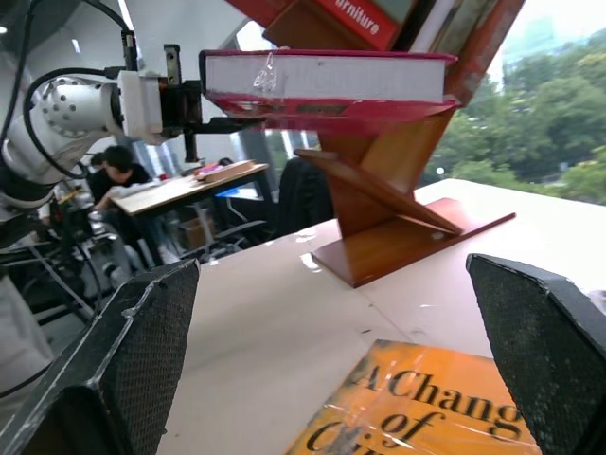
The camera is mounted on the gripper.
**Quick one: how much further out is the spot at [445, 261] than the spot at [414, 375] in cm? Tell me briefly.**
By about 21.5 centimetres.

**Can you tell how far the spot at [341, 414] is from the camera in cm? Tell me briefly.**
27.2 centimetres.

**Estimate, in the real 3D scene, the distance from the spot at [527, 361] to the spot at [398, 424]. Measure in cm. Tell me briefly.**
Best guess: 20.2 centimetres.

**Please tell me whether the spot at [398, 424] or the spot at [313, 409] is farther from the camera. Tell me briefly.**
The spot at [313, 409] is further away.

